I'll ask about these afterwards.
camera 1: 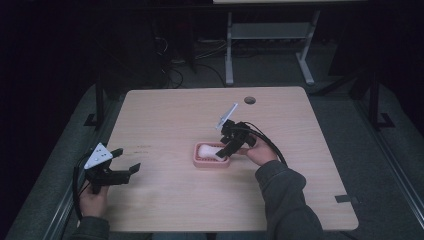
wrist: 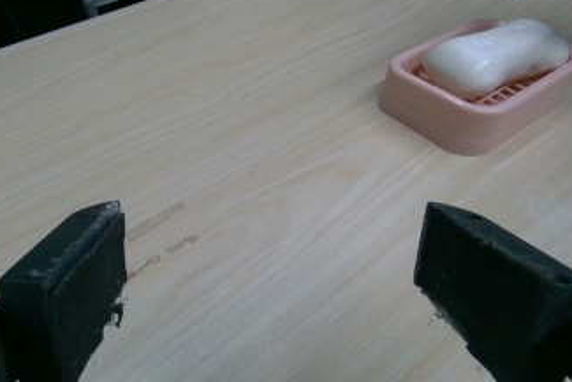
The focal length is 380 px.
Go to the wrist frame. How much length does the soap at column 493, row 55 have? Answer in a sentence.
It's 9.4 cm long.
